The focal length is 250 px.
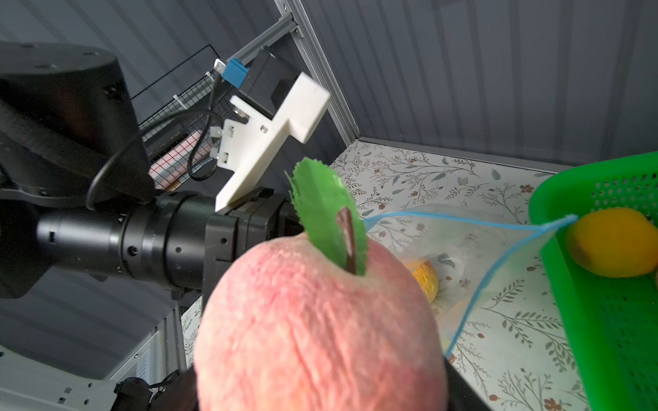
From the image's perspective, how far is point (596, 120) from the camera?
0.36 metres

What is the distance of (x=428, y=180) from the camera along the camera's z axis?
54.3 centimetres

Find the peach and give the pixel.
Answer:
(318,325)

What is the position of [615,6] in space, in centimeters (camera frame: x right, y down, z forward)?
(32.1, -20.8, 27.7)

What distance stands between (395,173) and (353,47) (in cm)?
30.8

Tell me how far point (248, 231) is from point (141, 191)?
0.218ft

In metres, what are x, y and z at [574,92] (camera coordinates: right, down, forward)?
(0.349, -0.150, 0.354)

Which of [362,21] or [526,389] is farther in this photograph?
[362,21]

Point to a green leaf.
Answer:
(326, 215)

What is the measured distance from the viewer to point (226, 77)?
0.476ft

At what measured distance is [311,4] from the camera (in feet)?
1.97

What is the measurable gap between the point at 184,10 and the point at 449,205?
682 millimetres

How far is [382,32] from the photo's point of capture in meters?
0.51

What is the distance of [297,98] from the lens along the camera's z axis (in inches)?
5.39

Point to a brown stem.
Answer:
(348, 235)

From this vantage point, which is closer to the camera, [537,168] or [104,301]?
[537,168]

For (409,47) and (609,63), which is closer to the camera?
(609,63)

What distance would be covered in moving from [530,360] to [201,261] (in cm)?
36.5

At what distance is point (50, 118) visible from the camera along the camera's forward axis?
0.10 metres

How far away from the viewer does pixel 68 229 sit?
0.13 m
